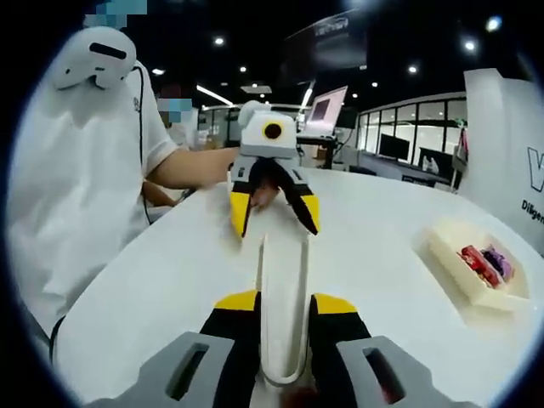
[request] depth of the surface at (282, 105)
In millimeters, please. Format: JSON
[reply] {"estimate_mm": 4803}
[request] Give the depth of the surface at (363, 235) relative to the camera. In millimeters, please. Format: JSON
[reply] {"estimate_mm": 215}
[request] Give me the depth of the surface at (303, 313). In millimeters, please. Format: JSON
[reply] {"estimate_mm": 110}
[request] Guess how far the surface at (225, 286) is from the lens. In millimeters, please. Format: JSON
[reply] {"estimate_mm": 127}
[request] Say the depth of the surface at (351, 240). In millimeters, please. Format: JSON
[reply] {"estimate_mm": 205}
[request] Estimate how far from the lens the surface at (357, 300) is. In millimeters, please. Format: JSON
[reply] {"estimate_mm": 120}
